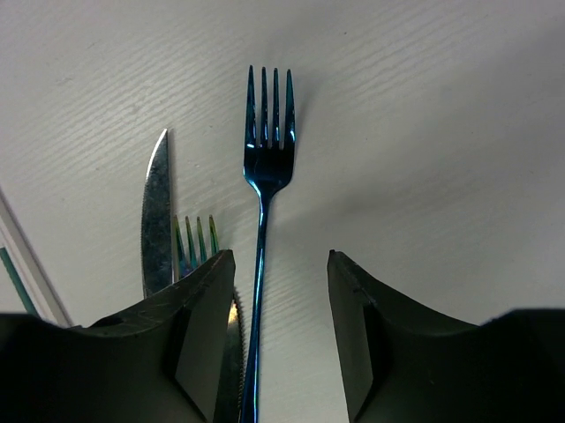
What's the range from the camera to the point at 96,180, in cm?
about 17.6 cm
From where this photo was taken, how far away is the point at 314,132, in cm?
about 16.0 cm
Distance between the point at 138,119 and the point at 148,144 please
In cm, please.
about 1.3 cm
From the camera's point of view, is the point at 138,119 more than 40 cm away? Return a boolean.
false
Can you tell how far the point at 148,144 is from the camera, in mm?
about 168 mm
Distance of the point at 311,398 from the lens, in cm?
about 20.2 cm
